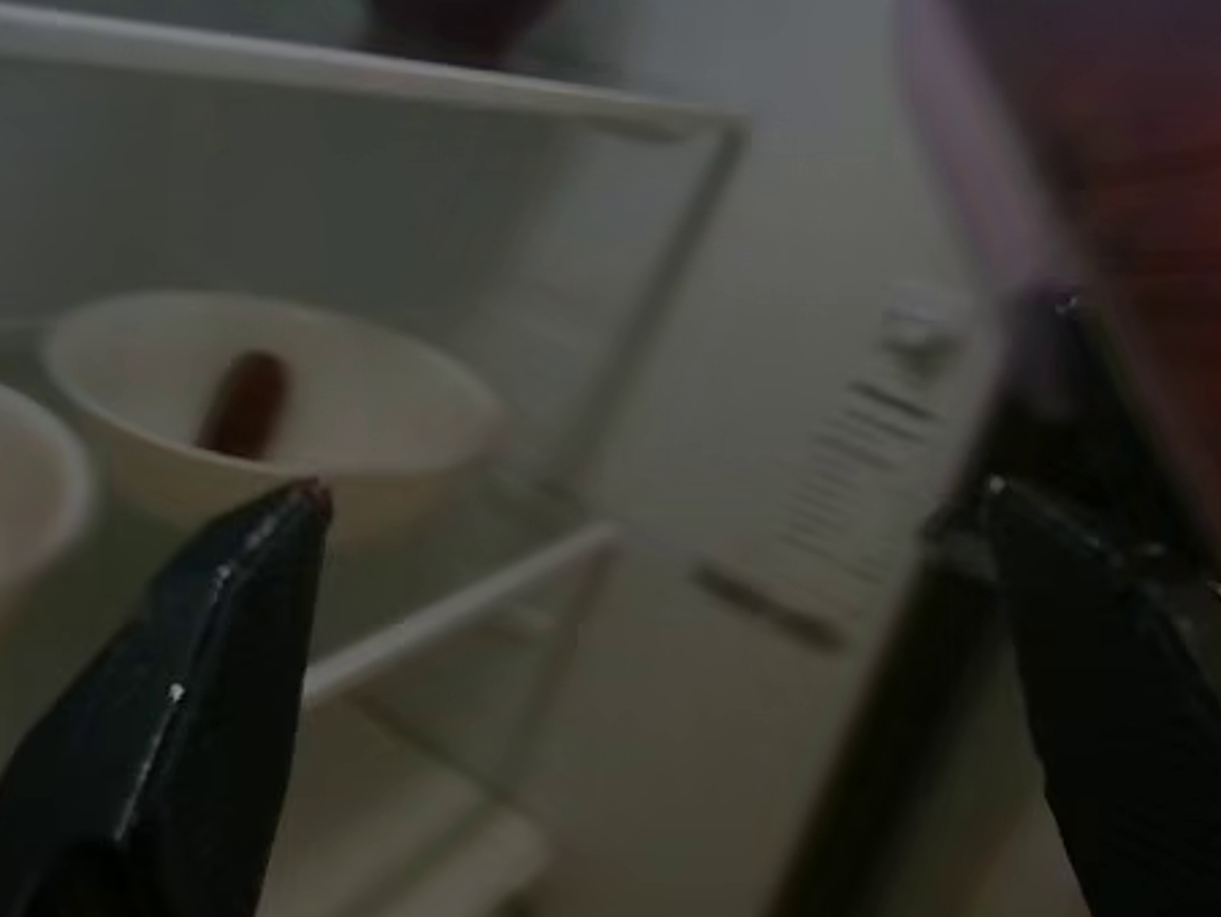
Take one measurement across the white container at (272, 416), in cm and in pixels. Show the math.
Physical size ≈ 14.5 cm
Edge pixels: (67, 395), (496, 439)
Apparent size = √((496 − 67)² + (439 − 395)²) = 431 px
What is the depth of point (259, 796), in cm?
8.4
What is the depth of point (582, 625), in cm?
49.3
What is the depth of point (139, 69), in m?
0.20
